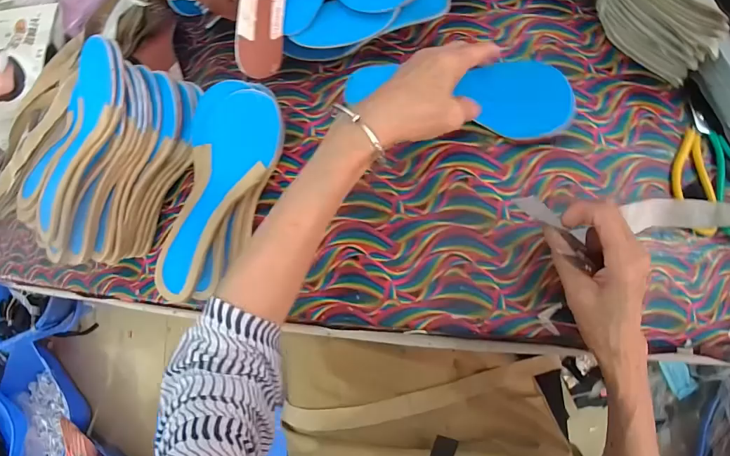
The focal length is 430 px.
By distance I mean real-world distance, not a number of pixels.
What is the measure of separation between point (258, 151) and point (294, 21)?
15.5 cm

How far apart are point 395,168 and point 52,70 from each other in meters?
0.563

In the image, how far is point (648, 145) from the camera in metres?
0.358

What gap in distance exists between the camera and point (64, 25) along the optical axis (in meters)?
0.535

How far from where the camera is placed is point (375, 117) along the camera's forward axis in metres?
0.297

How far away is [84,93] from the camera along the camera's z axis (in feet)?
1.195

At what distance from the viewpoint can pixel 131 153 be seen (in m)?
0.403

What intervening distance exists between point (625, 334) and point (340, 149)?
254mm

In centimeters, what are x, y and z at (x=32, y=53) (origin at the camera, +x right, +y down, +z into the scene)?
(-51.8, -30.3, 50.1)

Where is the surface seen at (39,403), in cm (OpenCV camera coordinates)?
(-122.2, 64.7, 119.2)

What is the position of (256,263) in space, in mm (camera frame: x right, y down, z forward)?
(-77, 25, 300)

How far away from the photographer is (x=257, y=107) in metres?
0.390

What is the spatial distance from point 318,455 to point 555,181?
0.385 m

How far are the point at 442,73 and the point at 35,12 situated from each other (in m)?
0.670

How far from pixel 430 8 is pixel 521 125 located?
14.5cm

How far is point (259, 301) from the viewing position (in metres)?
0.301

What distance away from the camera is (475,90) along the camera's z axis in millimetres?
404

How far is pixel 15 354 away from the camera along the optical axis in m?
1.219
